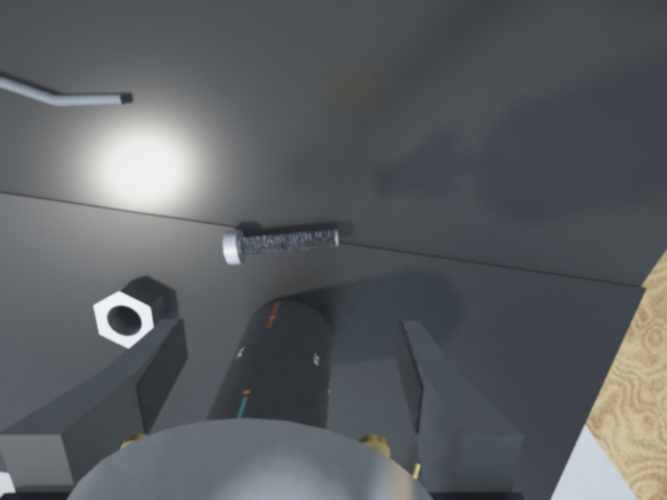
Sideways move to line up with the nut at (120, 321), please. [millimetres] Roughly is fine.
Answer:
113 to the left
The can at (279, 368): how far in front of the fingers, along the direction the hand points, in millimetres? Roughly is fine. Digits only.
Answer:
49
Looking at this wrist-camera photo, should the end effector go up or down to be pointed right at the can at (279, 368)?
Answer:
down
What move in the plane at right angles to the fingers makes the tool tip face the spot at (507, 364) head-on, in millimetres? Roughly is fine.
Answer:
121 to the right, then 89 down
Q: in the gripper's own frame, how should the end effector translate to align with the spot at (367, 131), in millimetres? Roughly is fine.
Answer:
31 to the right, then 50 up
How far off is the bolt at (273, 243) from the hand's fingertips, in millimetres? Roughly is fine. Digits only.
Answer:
105
